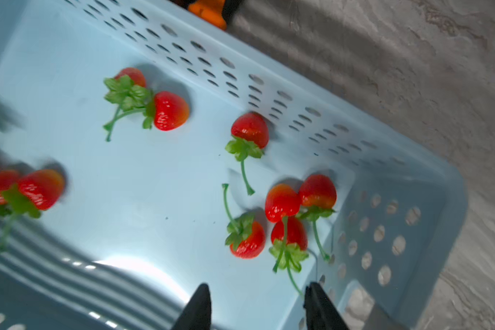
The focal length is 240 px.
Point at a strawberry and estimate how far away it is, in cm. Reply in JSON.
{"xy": [247, 144], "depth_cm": 16.4}
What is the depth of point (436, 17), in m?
0.19
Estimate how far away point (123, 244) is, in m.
0.18
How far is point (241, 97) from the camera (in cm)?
15.6
